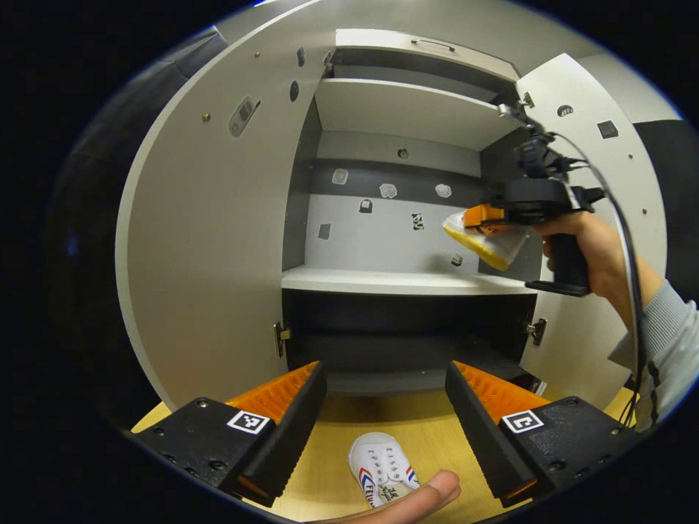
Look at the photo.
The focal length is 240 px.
For the shoe cabinet located at [211, 240] versus the wooden floor located at [335, 437], the deeper object is the wooden floor.
In camera coordinates, the yellow sole located at [491, 244] has a depth of 28.6cm.
Measured from the camera, pixel [480, 215] is 27.5cm away.
The range from the camera to pixel [416, 306] is 59.9cm.
Along the camera's viewing axis, pixel [576, 282] is 15.3cm out.
Taking depth into account, the wooden floor located at [335, 437] and the shoe cabinet located at [211, 240] are 42.2cm apart.
Pixel [371, 212] sits deeper in the scene than pixel [216, 355], by 47.2cm.
